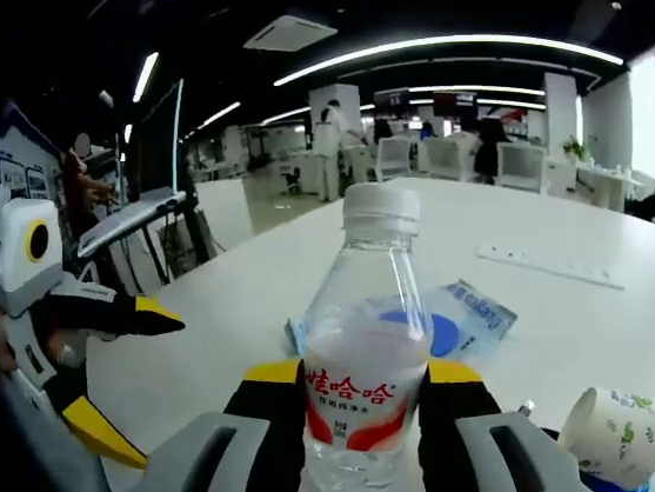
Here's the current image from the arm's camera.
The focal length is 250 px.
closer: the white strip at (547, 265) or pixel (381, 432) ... Pixel (381, 432).
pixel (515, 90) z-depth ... 3.57 meters.
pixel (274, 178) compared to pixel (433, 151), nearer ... Pixel (433, 151).
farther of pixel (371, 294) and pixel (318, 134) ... Pixel (318, 134).
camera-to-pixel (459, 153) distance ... 1.92 meters.
